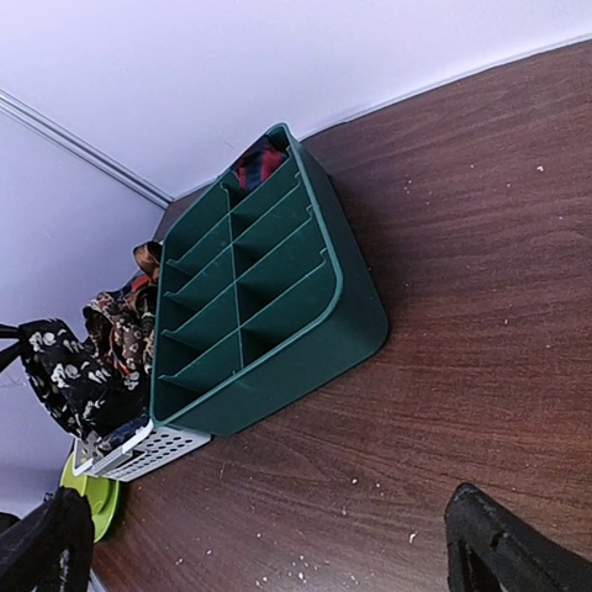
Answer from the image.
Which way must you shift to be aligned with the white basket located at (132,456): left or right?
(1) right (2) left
(2)
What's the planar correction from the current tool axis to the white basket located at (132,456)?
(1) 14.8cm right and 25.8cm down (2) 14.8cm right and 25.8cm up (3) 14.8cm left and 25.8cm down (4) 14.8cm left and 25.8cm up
(3)
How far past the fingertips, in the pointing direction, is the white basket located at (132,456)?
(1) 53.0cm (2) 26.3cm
(2)
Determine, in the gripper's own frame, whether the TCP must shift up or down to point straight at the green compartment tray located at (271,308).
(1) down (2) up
(1)
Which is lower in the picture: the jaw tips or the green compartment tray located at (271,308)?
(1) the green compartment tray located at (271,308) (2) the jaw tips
(2)
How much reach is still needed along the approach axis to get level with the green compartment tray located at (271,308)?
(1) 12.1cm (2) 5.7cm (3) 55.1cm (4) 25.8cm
(4)
